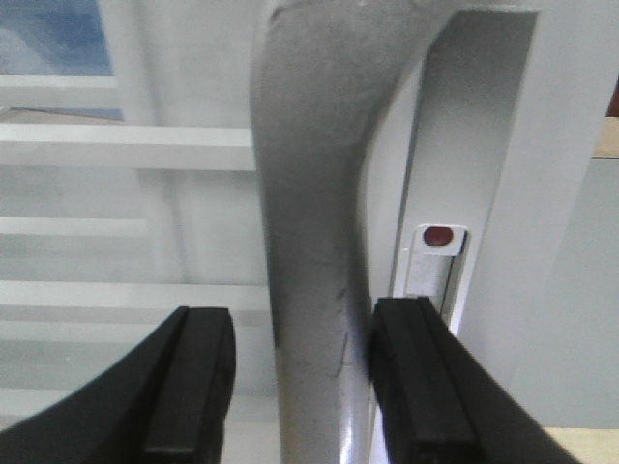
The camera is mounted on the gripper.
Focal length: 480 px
**Question:** Okay, the point at column 145, row 365 versus the point at column 345, row 400: which one's closer to the camera?
**Answer:** point at column 145, row 365

**Question:** Of the two, the point at column 486, row 174 and the point at column 285, row 22, which one is farther back?
**Answer:** point at column 486, row 174

**Question:** which one is more distant the point at column 357, row 236 or the point at column 556, row 81
**Answer:** point at column 556, row 81

**Question:** Where along the depth axis is the point at column 337, row 361, counting from the camera, in centimeters? A rough figure will do. Number only.
**Answer:** 10

